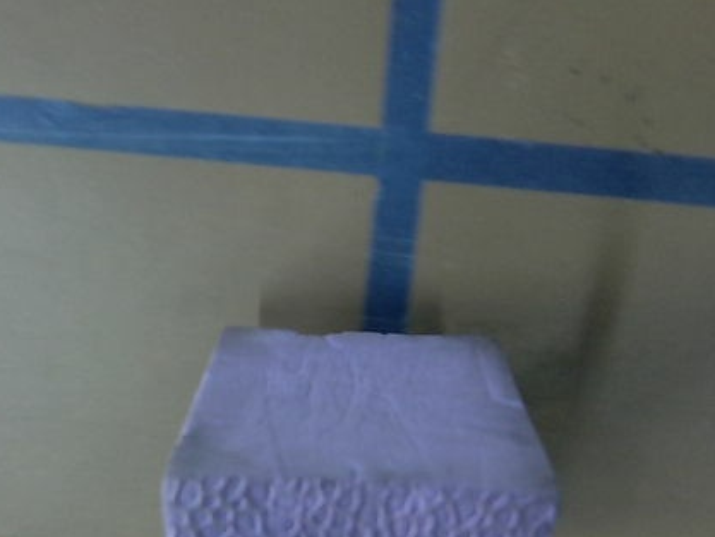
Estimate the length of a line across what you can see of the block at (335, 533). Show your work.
Real size ≈ 5.9 cm
Opposite edges: (165, 533), (552, 533)
Size in the image = 552 − 165 = 387 px
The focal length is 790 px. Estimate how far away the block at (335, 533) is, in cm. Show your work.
Distance = focal length × real size / size in the image = 790 × 5.9 / 387 = 12.0 cm
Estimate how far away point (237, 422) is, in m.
0.132
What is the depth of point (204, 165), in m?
0.174
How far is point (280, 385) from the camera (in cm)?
14.3
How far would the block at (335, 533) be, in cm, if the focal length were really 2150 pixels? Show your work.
Distance = focal length × real size / size in the image = 2150 × 5.9 / 387 = 32.8 cm
